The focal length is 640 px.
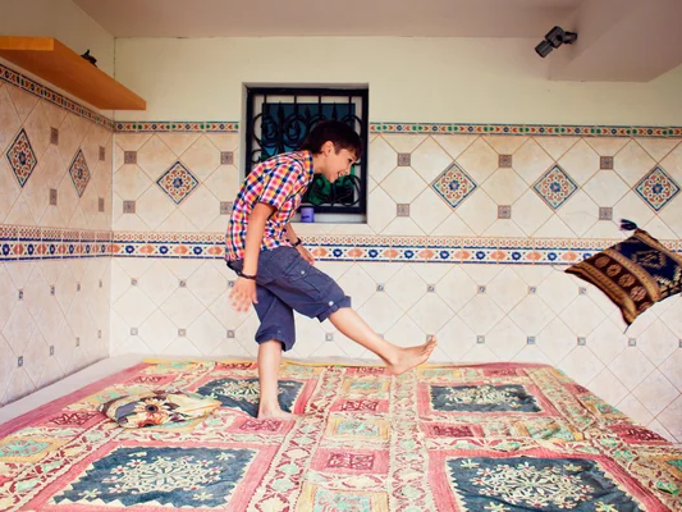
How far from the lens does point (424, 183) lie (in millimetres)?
3643

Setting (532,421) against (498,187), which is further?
(498,187)

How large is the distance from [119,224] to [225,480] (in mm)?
2454

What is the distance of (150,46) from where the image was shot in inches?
146

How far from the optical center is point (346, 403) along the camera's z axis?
8.05ft

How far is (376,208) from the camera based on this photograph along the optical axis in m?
3.65

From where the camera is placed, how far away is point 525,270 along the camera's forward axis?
365 centimetres

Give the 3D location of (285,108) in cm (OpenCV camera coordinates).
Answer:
(-33, -89, 386)

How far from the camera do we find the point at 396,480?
165 cm

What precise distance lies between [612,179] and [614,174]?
32 millimetres

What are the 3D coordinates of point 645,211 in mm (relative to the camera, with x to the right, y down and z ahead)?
(1716, -249, 3628)

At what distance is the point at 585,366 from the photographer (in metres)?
3.65

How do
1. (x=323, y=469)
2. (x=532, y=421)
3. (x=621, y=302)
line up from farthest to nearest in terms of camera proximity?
(x=621, y=302)
(x=532, y=421)
(x=323, y=469)

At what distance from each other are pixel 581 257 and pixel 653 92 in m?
1.02

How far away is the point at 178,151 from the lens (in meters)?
3.69

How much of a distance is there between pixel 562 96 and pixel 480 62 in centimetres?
50

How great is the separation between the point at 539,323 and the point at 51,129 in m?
2.75

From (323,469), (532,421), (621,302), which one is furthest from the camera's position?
(621,302)

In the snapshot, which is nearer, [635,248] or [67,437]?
[67,437]

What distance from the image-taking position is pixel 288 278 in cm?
225

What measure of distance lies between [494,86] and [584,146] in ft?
2.00

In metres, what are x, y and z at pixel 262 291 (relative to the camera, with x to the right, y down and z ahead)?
(-0.30, 0.13, 2.43)

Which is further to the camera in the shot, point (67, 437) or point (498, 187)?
point (498, 187)
